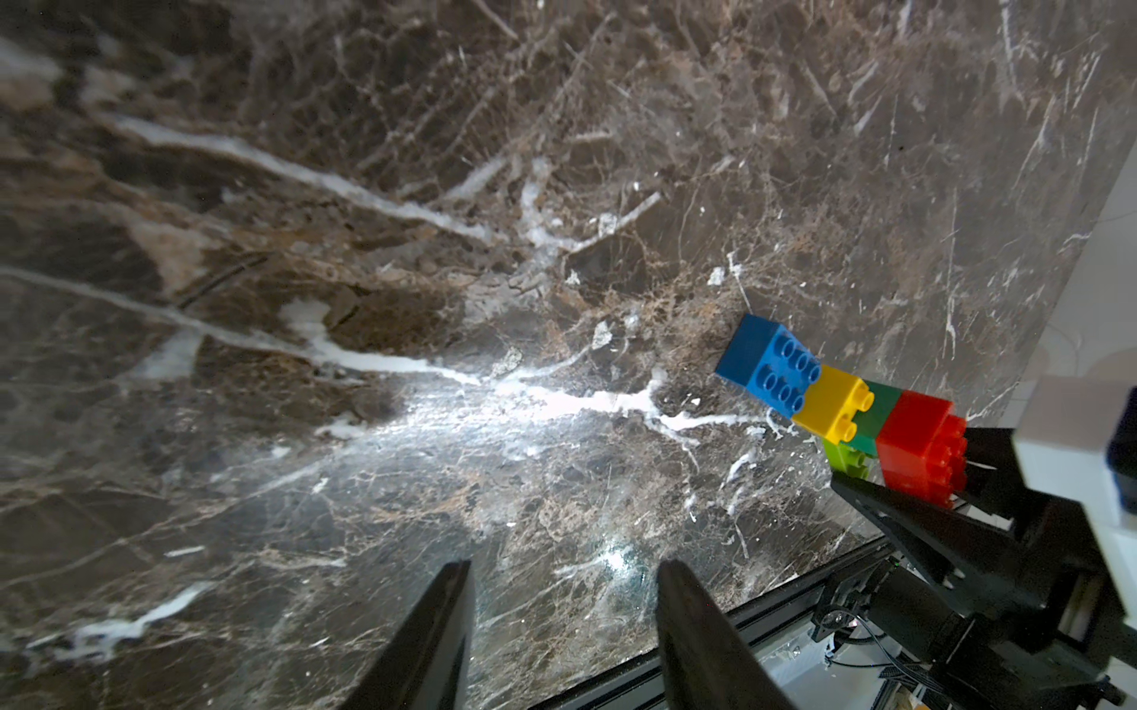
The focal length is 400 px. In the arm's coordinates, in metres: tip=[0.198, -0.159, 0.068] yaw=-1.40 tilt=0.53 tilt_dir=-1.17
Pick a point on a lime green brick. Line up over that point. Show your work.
Lime green brick: at (847, 459)
Spot straight below the gripper: (480, 449)
Gap right in the image ≈ 0.201 m
Gap up in the image ≈ -0.051 m
Image right, in the arm's axes = (cos(yaw), sin(yaw)) = (cos(-1.40), sin(-1.40)) = (0.170, -0.985)
Image up, in the arm's axes = (-sin(yaw), cos(yaw)) = (0.985, 0.170)
Move = gap right × image right + gap up × image up = 0.201 × (0.170, -0.985) + (-0.051) × (0.985, 0.170) = (-0.016, -0.207) m
New position = tip + move = (0.198, -0.159) + (-0.016, -0.207) = (0.182, -0.366) m
Length of the move = √((-0.016)² + (-0.207)²) = 0.208 m
Already lined up (within 0.02 m)? 0.208 ≥ 0.02, so no
